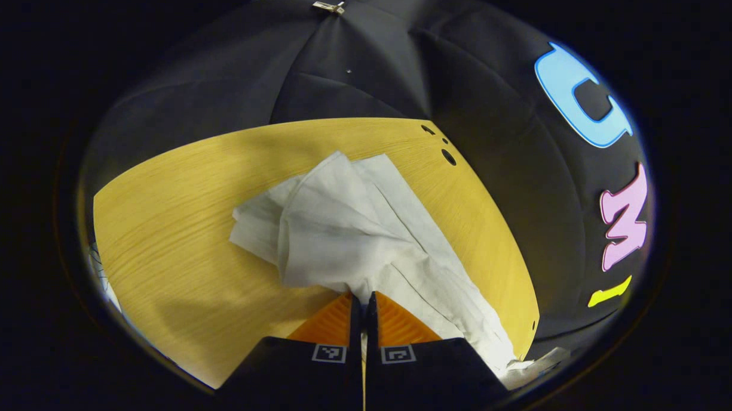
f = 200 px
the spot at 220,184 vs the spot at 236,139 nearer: the spot at 220,184
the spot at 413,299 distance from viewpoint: 16.4 cm
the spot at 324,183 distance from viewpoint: 17.8 cm
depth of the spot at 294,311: 11.1 cm
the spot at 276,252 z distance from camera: 12.4 cm
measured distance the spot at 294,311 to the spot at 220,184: 13.1 cm
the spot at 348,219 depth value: 16.9 cm
